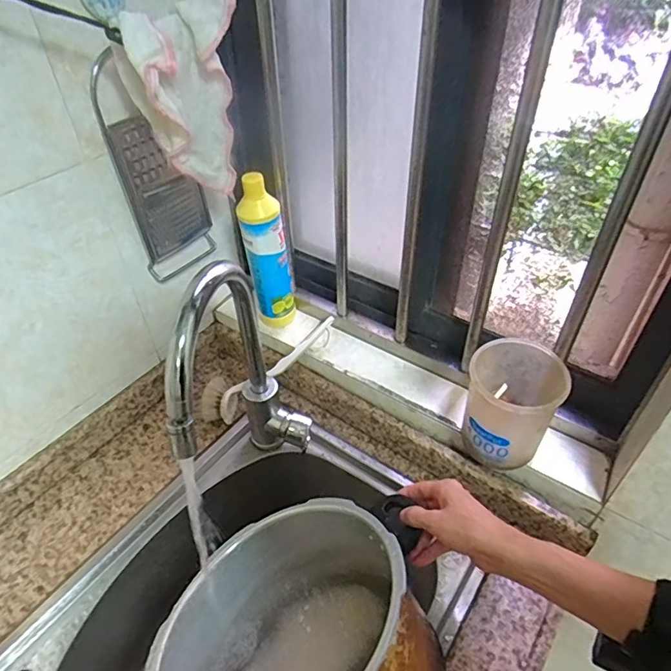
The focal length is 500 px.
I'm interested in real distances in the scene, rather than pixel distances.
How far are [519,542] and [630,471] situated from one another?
0.18 metres

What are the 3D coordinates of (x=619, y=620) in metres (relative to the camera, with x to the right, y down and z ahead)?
(0.219, 0.219, 0.382)

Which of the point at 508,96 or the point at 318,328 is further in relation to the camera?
the point at 318,328

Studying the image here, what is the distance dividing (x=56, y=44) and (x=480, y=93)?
423 mm

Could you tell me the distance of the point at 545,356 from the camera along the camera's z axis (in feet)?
1.84

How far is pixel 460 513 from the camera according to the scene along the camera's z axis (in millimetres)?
450

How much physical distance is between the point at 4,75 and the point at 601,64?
54.1 centimetres

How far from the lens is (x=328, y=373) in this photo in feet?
2.38

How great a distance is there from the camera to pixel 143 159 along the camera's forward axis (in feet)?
1.95

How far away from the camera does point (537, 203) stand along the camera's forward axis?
1.772 ft

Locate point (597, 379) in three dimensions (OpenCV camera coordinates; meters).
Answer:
(0.322, 0.054, 0.611)

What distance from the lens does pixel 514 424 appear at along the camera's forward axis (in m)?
0.52

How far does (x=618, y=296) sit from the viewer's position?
0.55 metres

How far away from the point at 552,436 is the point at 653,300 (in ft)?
0.71

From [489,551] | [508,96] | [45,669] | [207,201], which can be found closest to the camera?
[489,551]

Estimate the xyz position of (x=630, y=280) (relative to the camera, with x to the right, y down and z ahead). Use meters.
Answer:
(0.320, -0.059, 0.539)

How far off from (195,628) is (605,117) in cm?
64.6

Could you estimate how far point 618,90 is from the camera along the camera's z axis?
0.42 metres

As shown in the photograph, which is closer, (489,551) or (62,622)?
(489,551)

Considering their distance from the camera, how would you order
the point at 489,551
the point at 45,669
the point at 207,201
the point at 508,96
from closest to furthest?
the point at 489,551 → the point at 508,96 → the point at 45,669 → the point at 207,201

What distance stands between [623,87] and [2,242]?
608mm

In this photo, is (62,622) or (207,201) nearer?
(62,622)

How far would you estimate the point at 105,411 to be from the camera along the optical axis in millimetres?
702
